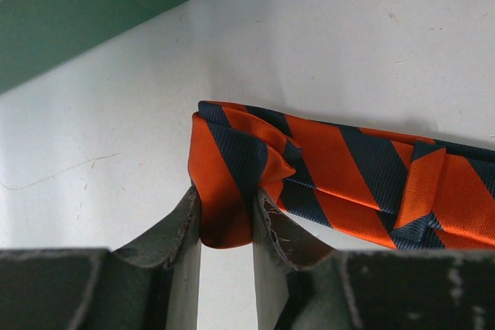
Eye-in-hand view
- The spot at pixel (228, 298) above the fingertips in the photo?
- No.
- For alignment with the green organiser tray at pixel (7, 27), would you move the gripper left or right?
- Left.
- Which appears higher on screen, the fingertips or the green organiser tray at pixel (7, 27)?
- The green organiser tray at pixel (7, 27).
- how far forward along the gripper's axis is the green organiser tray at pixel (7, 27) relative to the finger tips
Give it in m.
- About 0.094m.
